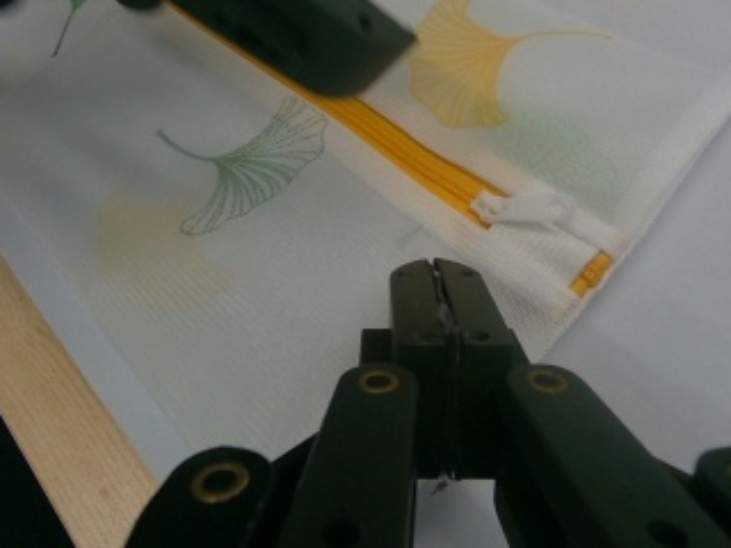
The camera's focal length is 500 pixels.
Query: Camera-wise, the point at <645, 188> or the point at <341, 421>, which is closer?
A: the point at <341, 421>
B: the point at <645, 188>
Result: A
Query: What distance separates the slider near <528, 211> from the camera?
A: 6.3 cm
B: 12.3 cm
Result: B
Query: distance camera the point at <665, 434>
A: 10.2 cm
B: 5.7 cm
Result: A
Query: distance camera the point at <252, 368>
A: 12.8 cm
B: 7.5 cm
C: 36.8 cm
D: 21.7 cm
Result: A
Query: Could you estimate how much farther the point at <181, 103> is from the camera than the point at <348, 252>?
A: 14.8 cm
B: 3.5 cm
C: 7.2 cm
D: 30.4 cm
Result: B
Query: Work out how far the point at <33, 234> is from the camera's viewpoint.
A: 16.1 cm
B: 25.2 cm
Result: A
Query: dist the slider near <528, 211> to the point at <348, 252>?
A: 4.8 cm
B: 2.5 cm
Result: A
